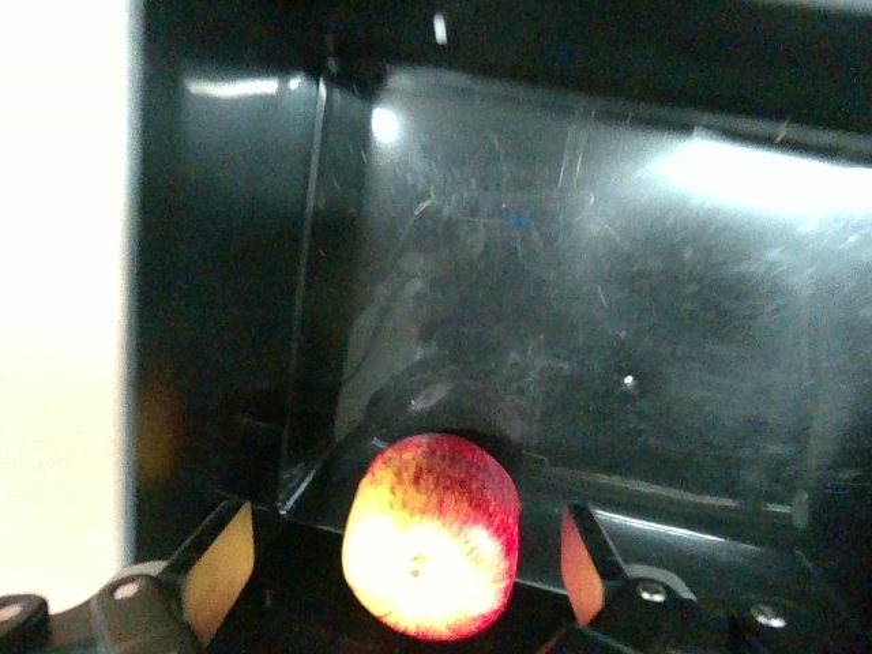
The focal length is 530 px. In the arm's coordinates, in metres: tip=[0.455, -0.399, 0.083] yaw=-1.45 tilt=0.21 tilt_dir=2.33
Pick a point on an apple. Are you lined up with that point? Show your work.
Apple: pixel (431, 527)
Spot straight below the gripper: (428, 478)
Error right in the image ≈ 0.004 m
Error up in the image ≈ -0.013 m
Image right, in the arm's axes = (cos(yaw), sin(yaw)) = (cos(-1.45), sin(-1.45)) = (0.121, -0.993)
Image up, in the arm's axes = (-sin(yaw), cos(yaw)) = (0.993, 0.121)
Move = error right × image right + error up × image up = 0.004 × (0.121, -0.993) + (-0.013) × (0.993, 0.121) = (-0.012, -0.006) m
Goal = tip + move = (0.455, -0.399) + (-0.012, -0.006) = (0.443, -0.405) m
Length of the move = √((-0.012)² + (-0.006)²) = 0.013 m
Lined up (within 0.02 m)? 0.013 < 0.02, so yes
